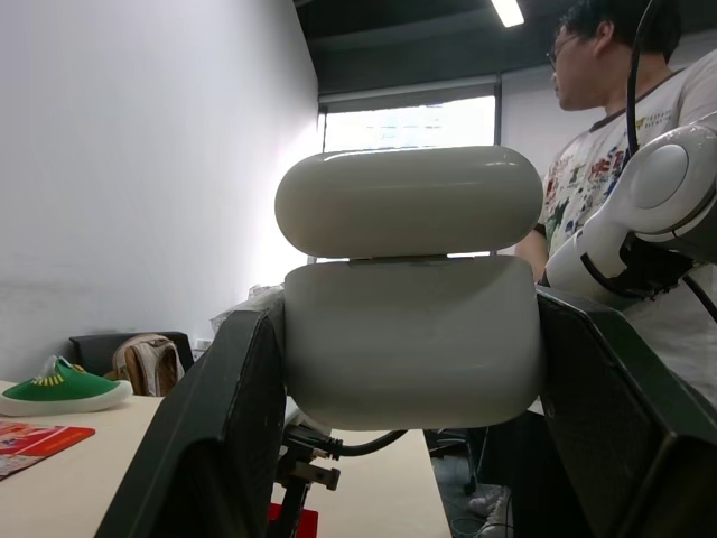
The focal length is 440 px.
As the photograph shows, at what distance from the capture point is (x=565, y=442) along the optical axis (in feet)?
0.262

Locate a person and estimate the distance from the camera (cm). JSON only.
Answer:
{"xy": [604, 66], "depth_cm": 87.4}

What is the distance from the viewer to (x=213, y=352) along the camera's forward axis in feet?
0.239

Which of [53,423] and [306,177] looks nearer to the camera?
[306,177]

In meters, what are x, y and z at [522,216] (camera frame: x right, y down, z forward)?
(0.033, -0.011, 0.084)

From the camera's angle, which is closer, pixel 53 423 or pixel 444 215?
pixel 444 215

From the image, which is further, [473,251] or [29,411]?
[29,411]

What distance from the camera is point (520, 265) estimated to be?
0.091 metres

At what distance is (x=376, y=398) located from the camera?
0.275 feet

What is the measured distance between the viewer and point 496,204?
0.083 m

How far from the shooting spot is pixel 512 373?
0.271 feet

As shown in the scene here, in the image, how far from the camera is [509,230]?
85 millimetres

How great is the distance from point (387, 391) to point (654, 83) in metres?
1.022

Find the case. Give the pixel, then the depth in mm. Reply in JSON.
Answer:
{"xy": [409, 325], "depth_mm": 87}

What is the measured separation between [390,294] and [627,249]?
25.5 cm

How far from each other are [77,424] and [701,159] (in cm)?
75.7

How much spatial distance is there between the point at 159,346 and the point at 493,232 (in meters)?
1.191

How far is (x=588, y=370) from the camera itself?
7.2 centimetres

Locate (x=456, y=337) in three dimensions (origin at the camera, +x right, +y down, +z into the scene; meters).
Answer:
(0.020, 0.013, 0.086)
